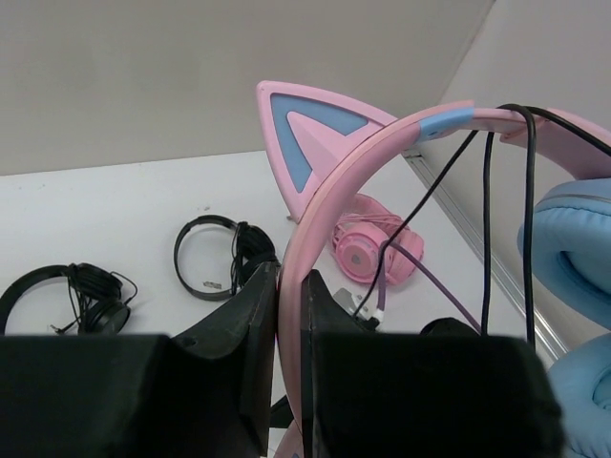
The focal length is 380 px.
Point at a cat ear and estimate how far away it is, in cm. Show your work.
Pixel: (312, 126)
Opposite edges: (258, 86), (338, 163)
Span in the image = √((338 - 258)² + (163 - 86)²) = 111 px
Real span ≈ 4.1 cm
Distance = focal length × real span / span in the image = 380 × 4.1 / 111 = 14.0 cm
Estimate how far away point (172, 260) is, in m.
0.63
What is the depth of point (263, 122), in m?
0.13
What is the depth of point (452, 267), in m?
0.77
